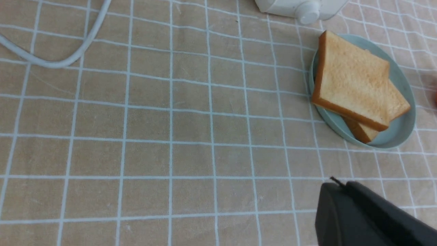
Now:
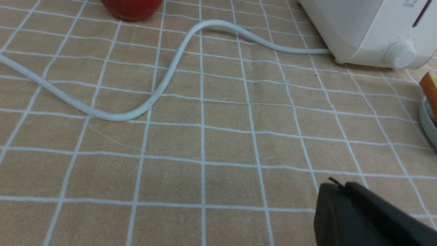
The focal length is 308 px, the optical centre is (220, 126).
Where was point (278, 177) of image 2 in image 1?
[184, 117]
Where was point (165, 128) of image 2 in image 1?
[96, 75]
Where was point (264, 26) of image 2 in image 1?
out of view
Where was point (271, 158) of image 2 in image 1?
[182, 102]
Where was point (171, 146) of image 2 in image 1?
[101, 91]
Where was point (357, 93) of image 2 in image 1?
[267, 43]
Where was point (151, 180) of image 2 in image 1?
[84, 120]
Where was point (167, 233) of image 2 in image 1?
[96, 159]
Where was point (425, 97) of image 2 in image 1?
[316, 52]
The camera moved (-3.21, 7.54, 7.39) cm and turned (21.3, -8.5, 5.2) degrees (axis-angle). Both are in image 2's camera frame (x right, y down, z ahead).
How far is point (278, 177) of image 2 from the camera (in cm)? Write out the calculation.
In image 1: (184, 117)
Lens distortion: small
Corrected for the turn = (184, 117) rotated by (-21.3, 8.5, -5.2) degrees = (234, 237)
Disparity in y = 237 - 177 = 60 px
Pixels from centre = 237 - 126 = 111 px
Depth = (focal length * move down - pixels from centre * move ahead) / disparity = (308 * 7.54 - 111 * 7.39) / 60 = (2322.32 - 820.29) / 60 = 1502.03 / 60 = 25.0 cm
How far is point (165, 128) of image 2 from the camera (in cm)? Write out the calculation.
In image 1: (96, 75)
Lens distortion: small
Corrected for the turn = (96, 75) rotated by (-21.3, 8.5, -5.2) degrees = (147, 200)
Disparity in y = 200 - 128 = 72 px
Pixels from centre = 200 - 126 = 74 px
Depth = (focal length * move down - pixels from centre * move ahead) / disparity = (308 * 7.54 - 74 * 7.39) / 72 = (2322.32 - 546.86) / 72 = 1775.46 / 72 = 24.7 cm
